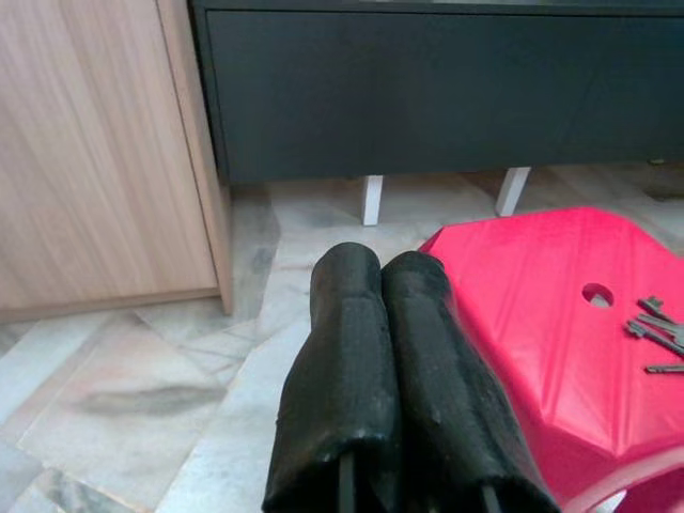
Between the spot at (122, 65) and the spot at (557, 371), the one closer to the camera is the spot at (557, 371).
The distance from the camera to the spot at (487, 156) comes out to 98.9 cm.
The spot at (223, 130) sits 82.1 cm from the camera.
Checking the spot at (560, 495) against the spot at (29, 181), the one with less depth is the spot at (560, 495).
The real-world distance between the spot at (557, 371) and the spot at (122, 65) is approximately 60.3 cm.
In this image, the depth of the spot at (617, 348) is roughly 36.0 cm.
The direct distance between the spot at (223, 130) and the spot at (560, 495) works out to 75.8 cm.
